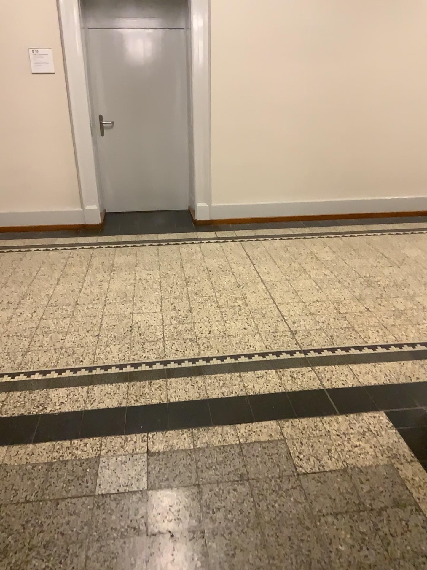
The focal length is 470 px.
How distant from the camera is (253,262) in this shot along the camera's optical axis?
161 inches

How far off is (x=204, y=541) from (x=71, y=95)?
167 inches

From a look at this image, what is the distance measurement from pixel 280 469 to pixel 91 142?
3.89 meters

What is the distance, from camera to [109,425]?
86.2 inches

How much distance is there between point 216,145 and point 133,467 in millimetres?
3680

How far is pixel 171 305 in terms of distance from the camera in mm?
3342

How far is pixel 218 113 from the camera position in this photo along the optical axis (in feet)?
15.8

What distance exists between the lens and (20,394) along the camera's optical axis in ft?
7.89

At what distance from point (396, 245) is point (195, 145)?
87.3 inches

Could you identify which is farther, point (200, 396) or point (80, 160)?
point (80, 160)

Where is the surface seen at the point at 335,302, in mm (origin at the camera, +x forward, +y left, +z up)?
(3350, -872, -170)

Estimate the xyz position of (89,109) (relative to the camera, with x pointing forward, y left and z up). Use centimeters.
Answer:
(479, 125, 171)

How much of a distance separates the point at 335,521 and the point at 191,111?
411 centimetres

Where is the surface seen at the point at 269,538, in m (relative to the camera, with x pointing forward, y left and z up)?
(1.65, -0.20, -0.90)

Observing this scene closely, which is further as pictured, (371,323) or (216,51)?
(216,51)

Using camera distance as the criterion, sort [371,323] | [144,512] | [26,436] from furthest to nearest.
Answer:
1. [371,323]
2. [26,436]
3. [144,512]

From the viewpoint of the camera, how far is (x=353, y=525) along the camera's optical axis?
1690 mm

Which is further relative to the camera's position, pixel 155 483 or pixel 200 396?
pixel 200 396

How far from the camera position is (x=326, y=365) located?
8.66ft

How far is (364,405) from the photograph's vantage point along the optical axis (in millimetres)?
2301

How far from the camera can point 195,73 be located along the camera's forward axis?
4695 mm

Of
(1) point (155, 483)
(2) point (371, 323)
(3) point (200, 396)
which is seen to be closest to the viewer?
(1) point (155, 483)

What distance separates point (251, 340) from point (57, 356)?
3.75ft
